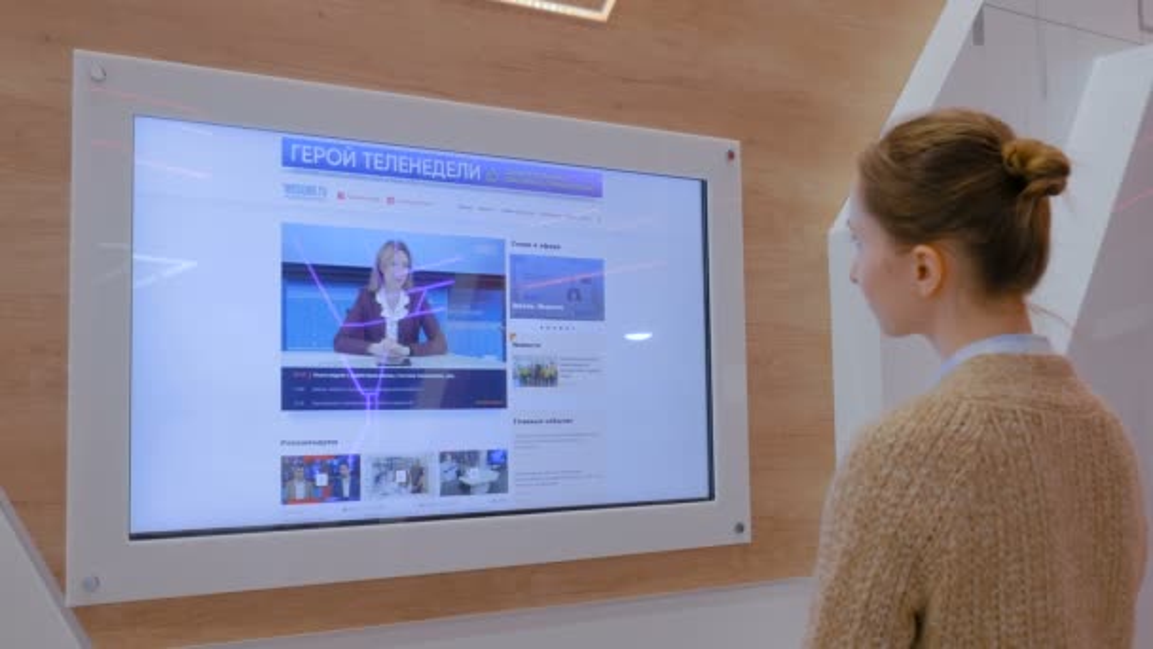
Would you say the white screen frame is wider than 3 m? no
